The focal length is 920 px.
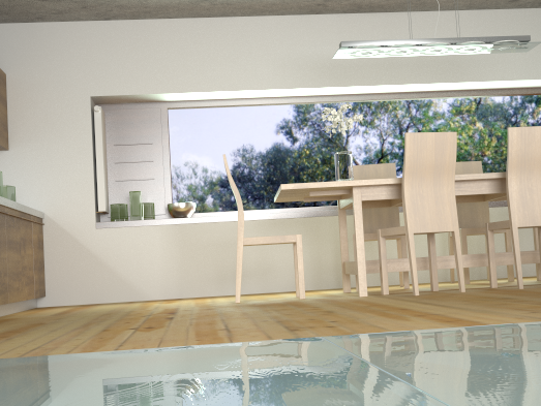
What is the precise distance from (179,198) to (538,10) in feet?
12.2

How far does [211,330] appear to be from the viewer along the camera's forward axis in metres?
3.66

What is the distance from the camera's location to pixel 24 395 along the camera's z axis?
1965 mm

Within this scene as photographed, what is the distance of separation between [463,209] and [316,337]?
4836 millimetres

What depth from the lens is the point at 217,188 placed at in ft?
27.6

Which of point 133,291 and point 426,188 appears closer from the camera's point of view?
point 426,188

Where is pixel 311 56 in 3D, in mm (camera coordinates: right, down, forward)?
(370, -1308, 8145)

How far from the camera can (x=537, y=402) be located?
4.80ft

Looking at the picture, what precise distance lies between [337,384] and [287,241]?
4.42m

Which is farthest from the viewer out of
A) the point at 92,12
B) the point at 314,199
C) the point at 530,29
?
the point at 530,29

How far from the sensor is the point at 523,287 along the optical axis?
19.2 feet

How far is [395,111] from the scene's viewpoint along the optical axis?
28.2 ft

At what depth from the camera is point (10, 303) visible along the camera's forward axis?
6.69 m

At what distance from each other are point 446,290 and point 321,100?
294cm

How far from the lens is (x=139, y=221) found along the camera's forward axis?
26.0 ft

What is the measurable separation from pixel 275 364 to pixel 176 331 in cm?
152

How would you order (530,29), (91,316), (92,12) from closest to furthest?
(91,316) → (92,12) → (530,29)

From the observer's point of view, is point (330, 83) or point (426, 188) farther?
point (330, 83)

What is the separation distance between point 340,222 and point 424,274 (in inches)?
59.7

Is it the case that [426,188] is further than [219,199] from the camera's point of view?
No

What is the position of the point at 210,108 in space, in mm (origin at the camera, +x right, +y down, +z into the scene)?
(-552, -869, 8469)

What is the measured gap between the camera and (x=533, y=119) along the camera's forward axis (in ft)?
28.6

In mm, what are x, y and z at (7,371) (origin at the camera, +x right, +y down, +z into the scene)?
(-708, 455, 2499)
